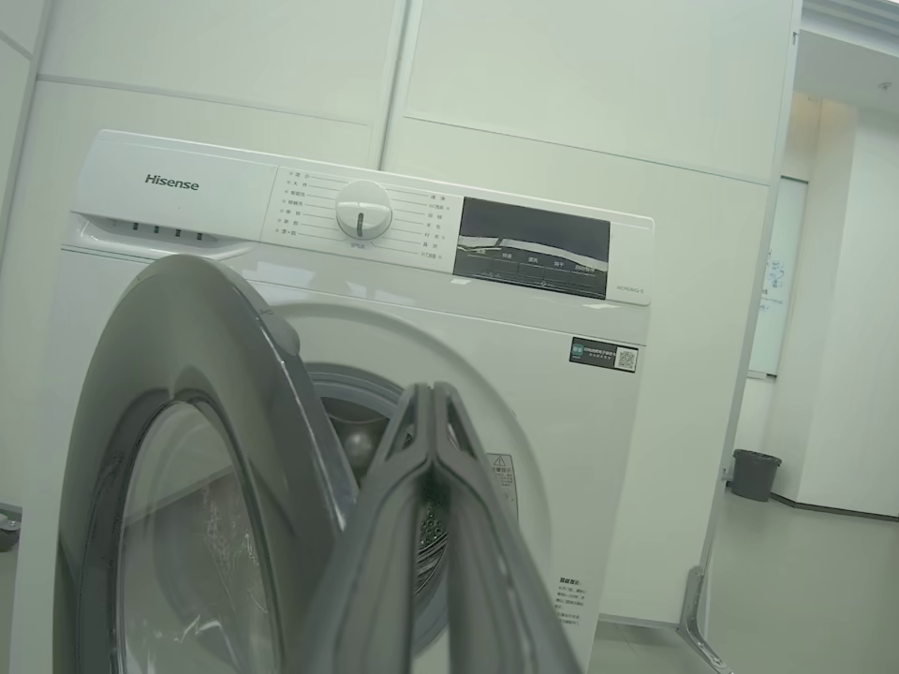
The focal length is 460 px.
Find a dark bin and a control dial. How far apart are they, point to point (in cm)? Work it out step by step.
Dark bin: pixel (753, 478), depth: about 300.2 cm
Control dial: pixel (362, 202), depth: about 44.9 cm
Gap across the image: about 253.7 cm
Depth gap = 300.2 - 44.9 = 255.3 cm
Total distance = sqrt(gap across the image^2 + depth gap^2) = sqrt(253.7^2 + 255.3^2) = 359.9 cm
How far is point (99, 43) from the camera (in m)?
1.06
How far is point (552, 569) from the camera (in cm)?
44.3
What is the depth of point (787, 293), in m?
3.03
